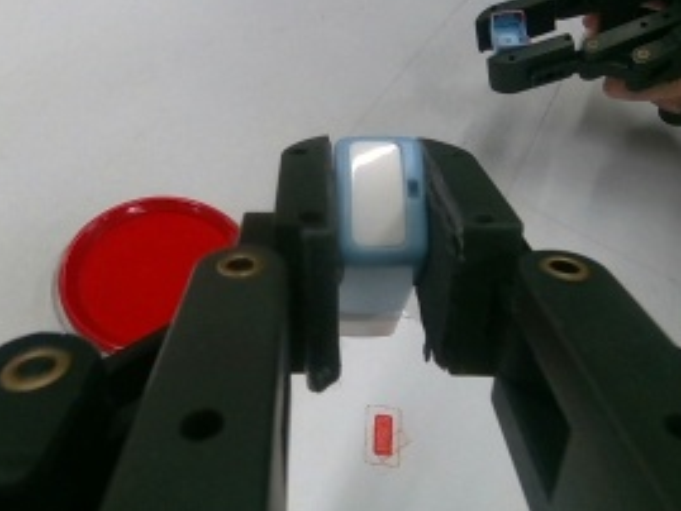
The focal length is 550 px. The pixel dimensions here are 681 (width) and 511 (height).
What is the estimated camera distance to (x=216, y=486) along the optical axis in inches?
1.88

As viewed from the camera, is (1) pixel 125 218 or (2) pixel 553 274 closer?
(2) pixel 553 274

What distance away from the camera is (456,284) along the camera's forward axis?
0.285ft

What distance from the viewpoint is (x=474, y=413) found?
0.222 metres

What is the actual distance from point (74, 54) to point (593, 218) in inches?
11.94

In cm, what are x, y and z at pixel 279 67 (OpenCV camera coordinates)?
(-3.7, -11.5, 33.0)

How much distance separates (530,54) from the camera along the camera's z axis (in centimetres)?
25.9

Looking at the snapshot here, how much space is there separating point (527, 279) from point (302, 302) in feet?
0.112

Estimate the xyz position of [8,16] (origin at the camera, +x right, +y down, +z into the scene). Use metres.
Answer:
(-0.193, -0.139, 0.311)

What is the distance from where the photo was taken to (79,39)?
1.021 feet

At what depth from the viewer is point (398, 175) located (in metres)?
0.103

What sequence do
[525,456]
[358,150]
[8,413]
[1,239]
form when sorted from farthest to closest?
1. [1,239]
2. [358,150]
3. [525,456]
4. [8,413]

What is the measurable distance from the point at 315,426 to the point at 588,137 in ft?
0.834

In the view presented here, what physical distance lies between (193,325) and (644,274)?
27.9 centimetres

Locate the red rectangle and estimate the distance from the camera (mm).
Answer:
(381, 433), 211 mm

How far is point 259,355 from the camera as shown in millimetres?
63

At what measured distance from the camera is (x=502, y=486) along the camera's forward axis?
20.8 cm

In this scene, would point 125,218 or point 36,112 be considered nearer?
point 125,218
